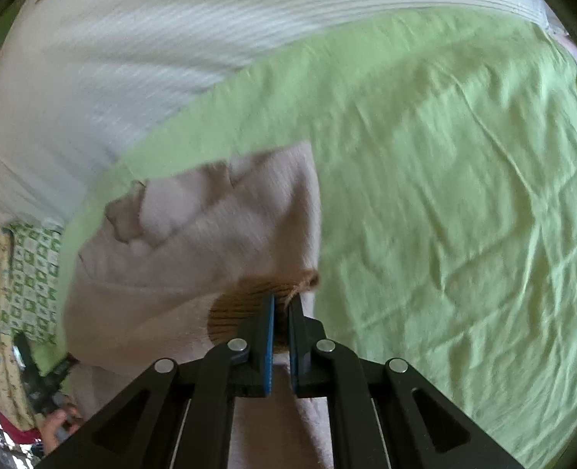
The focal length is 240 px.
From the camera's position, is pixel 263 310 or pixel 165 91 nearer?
pixel 263 310

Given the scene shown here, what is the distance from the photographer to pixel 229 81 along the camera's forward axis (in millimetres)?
242

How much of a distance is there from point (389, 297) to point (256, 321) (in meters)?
0.09

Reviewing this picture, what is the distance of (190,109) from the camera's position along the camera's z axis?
0.27 m

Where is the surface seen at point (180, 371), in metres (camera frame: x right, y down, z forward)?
(-0.035, 0.045, 0.063)

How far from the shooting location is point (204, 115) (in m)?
0.26

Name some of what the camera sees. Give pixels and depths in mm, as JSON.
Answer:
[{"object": "green bed", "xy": [453, 214], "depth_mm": 122}, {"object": "beige sweater", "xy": [203, 246], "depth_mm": 193}]

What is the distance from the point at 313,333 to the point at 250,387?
3.2 cm

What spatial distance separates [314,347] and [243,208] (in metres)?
0.13

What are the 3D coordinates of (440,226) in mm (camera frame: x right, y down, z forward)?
(94, -5, 125)

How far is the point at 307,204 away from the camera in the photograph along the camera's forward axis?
6.54 inches

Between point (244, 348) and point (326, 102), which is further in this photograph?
point (326, 102)

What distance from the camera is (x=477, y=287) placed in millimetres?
103

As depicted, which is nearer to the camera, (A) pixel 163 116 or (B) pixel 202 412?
(B) pixel 202 412

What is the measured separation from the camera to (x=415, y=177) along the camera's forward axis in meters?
0.14

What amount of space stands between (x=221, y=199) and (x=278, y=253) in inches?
2.99

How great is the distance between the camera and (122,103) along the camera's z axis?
0.728ft

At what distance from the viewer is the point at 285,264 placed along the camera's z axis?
6.19 inches
